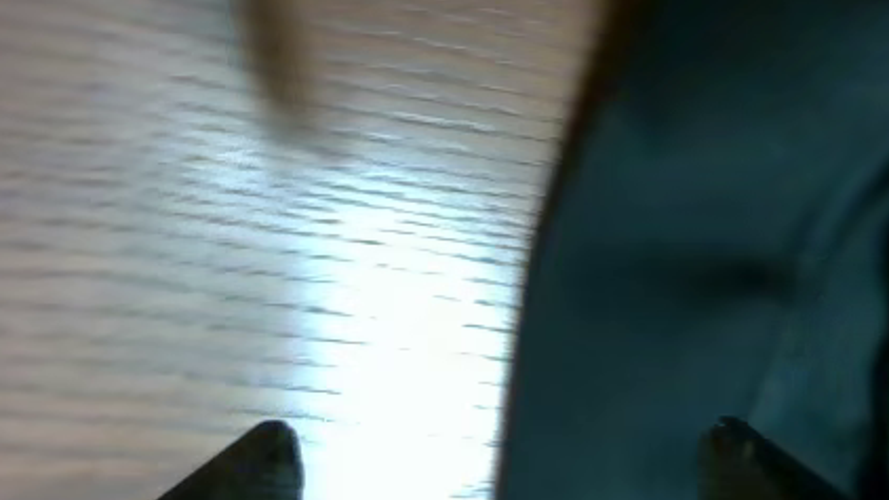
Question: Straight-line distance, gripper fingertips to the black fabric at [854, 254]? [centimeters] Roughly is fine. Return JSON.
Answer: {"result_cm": 10}

